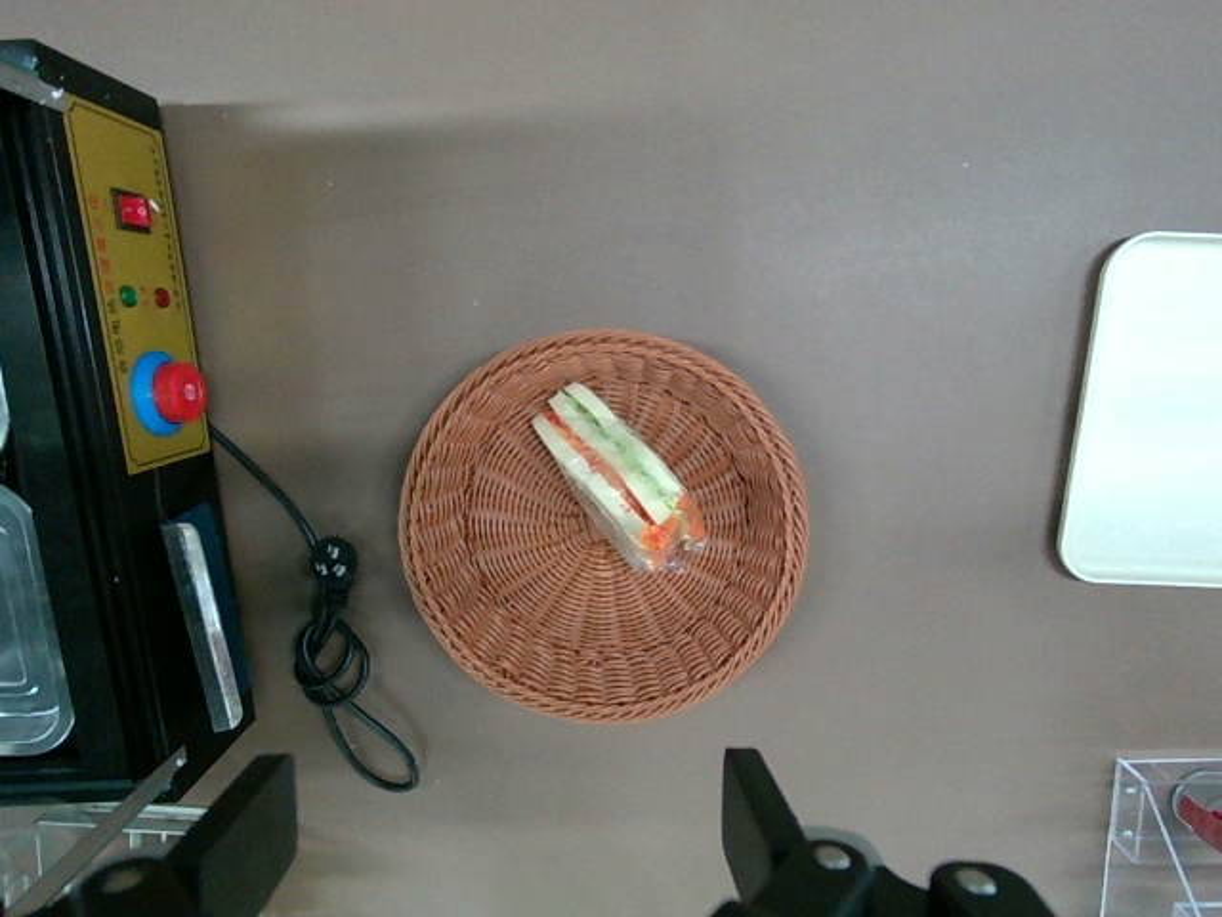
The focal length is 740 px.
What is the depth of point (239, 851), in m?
0.118
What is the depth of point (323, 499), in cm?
58.5
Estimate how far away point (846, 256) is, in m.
0.545
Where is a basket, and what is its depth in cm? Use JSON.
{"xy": [575, 635], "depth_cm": 57.9}
